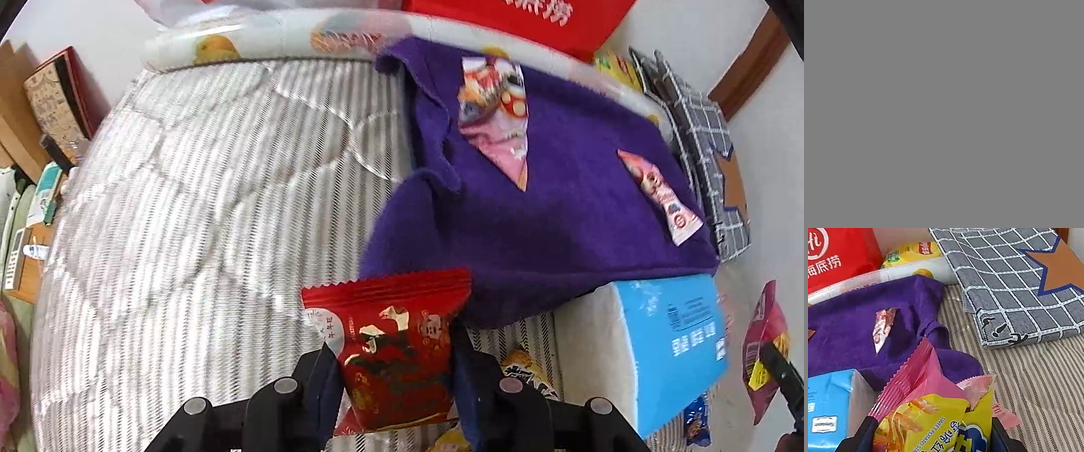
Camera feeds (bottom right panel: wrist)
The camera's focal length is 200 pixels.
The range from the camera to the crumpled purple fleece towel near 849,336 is thirty centimetres.
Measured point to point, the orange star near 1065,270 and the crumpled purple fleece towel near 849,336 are thirty-nine centimetres apart.
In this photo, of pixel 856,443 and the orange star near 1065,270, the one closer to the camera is pixel 856,443.
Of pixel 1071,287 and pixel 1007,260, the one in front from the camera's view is pixel 1071,287.
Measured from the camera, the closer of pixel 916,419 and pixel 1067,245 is pixel 916,419.
